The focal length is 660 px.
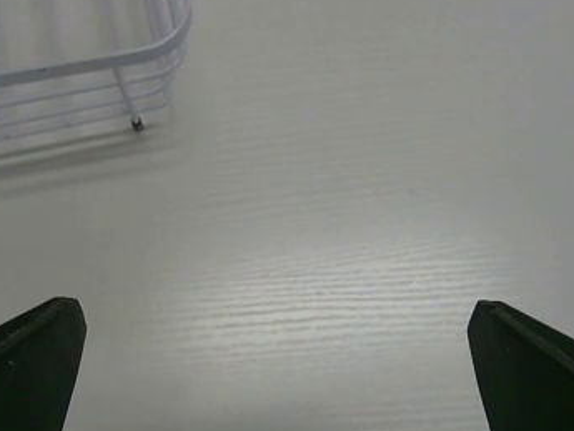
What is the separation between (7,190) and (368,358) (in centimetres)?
20.5

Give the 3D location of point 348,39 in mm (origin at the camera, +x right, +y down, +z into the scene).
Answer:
(35, -101, 376)

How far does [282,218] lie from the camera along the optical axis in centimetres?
34.6

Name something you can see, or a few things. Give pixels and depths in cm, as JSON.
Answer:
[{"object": "table", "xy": [436, 65], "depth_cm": 37.7}]

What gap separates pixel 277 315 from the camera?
1.094ft

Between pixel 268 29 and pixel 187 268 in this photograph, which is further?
pixel 268 29

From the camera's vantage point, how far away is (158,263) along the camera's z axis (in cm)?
33.5

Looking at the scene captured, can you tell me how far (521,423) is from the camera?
11.9 cm

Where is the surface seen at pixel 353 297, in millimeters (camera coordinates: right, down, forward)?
(34, 42, 340)

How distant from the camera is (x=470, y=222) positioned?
35.6cm

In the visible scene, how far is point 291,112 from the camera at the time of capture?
1.186 ft

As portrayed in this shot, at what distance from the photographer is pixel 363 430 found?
0.324 metres

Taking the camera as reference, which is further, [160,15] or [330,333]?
[160,15]

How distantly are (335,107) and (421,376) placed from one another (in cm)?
15.2

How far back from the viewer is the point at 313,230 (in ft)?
1.136

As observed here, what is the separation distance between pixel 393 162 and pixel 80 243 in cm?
17.2

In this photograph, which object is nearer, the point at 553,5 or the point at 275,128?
the point at 275,128

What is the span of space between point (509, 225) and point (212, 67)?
0.185 m
